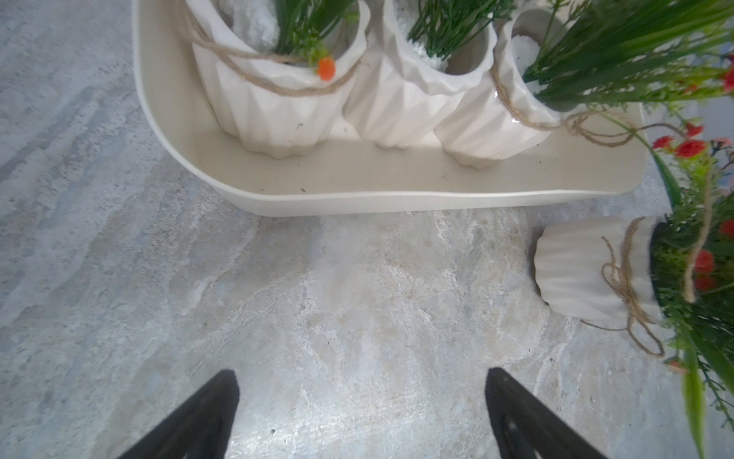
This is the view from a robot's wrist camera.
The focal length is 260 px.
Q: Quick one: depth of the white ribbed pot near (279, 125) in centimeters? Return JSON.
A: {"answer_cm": 13.9}
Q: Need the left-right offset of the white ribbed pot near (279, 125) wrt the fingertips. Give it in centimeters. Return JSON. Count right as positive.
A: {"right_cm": -4.5}
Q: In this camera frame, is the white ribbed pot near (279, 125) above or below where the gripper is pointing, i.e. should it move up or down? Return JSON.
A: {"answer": "up"}
